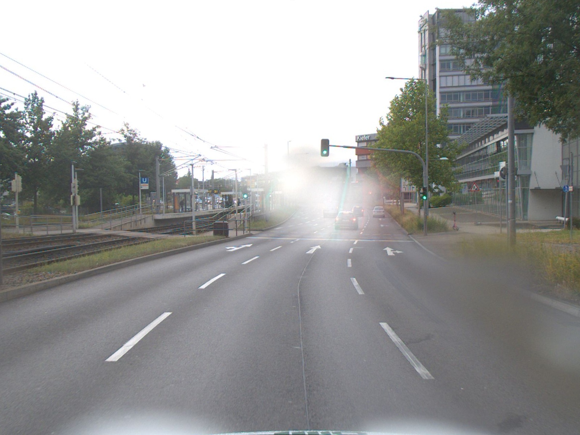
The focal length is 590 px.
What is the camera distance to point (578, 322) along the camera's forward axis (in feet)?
28.8

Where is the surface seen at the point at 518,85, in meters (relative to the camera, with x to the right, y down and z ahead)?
(4.79, -2.65, 12.25)

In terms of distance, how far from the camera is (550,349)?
6.97 m

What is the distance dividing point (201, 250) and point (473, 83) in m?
14.3

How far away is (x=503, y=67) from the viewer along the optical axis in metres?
11.8

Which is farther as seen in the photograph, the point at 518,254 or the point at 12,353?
the point at 518,254

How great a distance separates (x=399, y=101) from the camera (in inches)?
1928

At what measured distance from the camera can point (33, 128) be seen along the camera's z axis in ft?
198

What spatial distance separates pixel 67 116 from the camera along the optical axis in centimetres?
7383

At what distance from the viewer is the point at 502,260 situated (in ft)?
46.8

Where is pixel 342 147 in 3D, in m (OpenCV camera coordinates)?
(3.32, -4.27, 37.25)

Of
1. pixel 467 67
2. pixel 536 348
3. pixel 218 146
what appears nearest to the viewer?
pixel 536 348

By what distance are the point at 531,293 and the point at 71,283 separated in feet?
31.0

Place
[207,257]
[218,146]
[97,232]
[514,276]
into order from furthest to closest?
1. [218,146]
2. [97,232]
3. [207,257]
4. [514,276]

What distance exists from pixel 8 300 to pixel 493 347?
25.6 feet

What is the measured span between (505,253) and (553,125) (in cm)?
667

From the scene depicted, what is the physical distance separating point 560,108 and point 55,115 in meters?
59.1

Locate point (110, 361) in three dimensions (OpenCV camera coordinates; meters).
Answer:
(-1.89, 1.44, 6.17)

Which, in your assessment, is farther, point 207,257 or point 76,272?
point 207,257

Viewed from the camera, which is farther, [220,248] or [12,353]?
[220,248]

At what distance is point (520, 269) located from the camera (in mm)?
13290

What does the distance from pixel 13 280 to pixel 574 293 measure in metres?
11.1

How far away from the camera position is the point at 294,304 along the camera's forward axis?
10.0 meters
